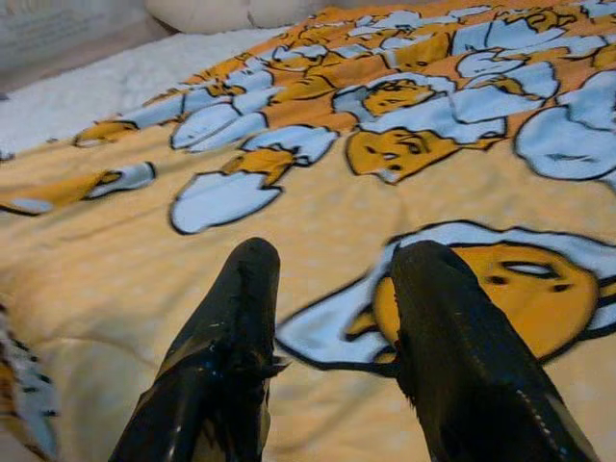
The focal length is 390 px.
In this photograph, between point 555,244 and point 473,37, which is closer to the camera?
point 555,244

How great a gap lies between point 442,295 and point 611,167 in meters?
0.378

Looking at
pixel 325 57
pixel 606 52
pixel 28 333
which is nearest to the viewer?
pixel 28 333

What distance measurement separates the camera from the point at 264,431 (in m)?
0.073

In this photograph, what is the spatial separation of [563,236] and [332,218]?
18.4 centimetres

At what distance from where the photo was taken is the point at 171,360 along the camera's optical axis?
6.4 cm

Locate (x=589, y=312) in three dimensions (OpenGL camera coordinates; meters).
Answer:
(0.173, -0.051, -0.238)

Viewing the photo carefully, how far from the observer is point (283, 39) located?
1059mm

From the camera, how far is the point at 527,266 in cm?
27.3

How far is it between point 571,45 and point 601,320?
1.949 ft

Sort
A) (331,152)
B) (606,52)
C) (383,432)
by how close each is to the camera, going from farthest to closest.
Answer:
(606,52) > (331,152) > (383,432)

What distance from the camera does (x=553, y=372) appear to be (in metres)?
0.217

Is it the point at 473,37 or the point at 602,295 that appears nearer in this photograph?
the point at 602,295

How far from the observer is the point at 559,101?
18.30 inches

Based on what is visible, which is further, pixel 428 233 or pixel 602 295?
pixel 428 233

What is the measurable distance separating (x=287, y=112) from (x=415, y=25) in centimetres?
53.8

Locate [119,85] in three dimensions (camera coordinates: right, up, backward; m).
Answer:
(-0.505, 0.390, -1.049)

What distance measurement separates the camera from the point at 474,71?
622 millimetres

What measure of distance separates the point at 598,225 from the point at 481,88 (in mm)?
307

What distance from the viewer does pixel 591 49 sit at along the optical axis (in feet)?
1.916

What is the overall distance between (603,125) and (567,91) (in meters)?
0.102

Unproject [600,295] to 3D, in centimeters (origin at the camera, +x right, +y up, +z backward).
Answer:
(18.4, -4.2, -24.4)

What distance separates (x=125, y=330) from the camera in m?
0.308
